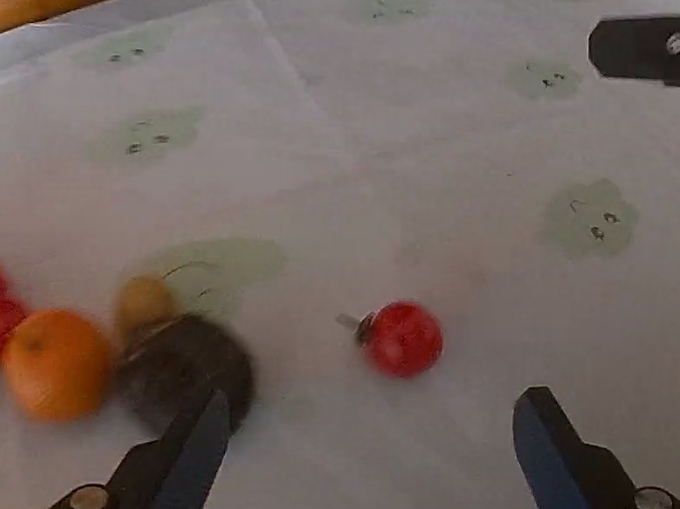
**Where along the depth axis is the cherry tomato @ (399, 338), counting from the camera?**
roughly 0.17 metres

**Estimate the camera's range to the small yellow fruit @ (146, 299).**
roughly 0.18 metres

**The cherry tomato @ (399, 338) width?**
roughly 0.03 metres

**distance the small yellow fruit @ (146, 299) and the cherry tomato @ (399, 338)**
roughly 0.09 metres

